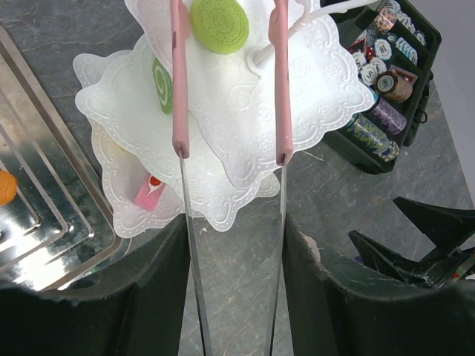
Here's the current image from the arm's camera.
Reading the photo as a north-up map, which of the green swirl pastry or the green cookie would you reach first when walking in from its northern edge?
The green cookie
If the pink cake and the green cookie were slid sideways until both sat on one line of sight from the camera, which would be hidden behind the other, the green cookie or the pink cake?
The pink cake
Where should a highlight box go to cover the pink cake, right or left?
Left
